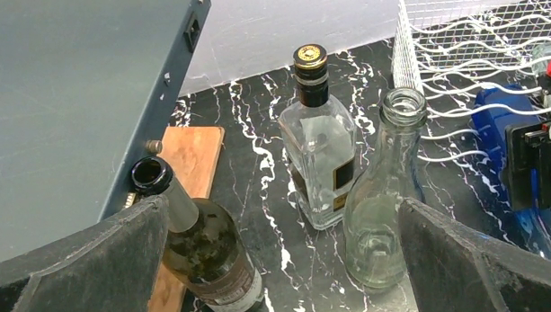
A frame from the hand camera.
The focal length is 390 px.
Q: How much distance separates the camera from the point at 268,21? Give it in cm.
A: 65.1 cm
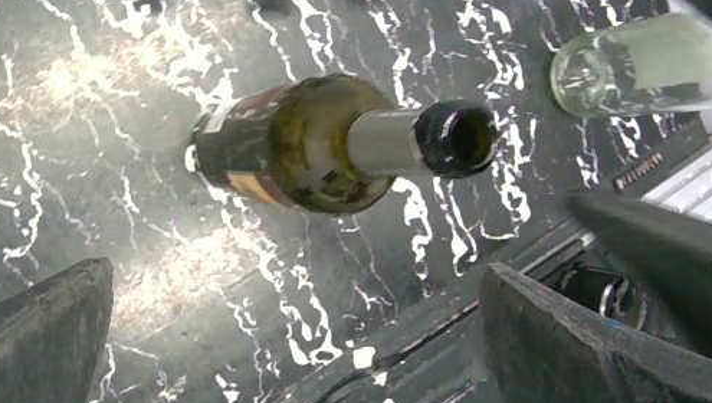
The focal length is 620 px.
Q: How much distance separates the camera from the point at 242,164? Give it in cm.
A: 34.9 cm
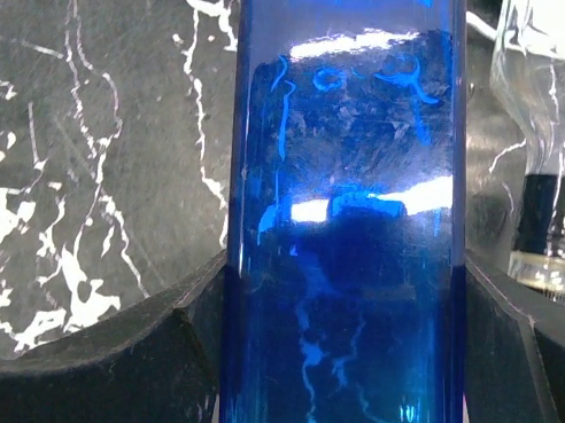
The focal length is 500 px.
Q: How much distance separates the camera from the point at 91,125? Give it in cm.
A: 22.4 cm
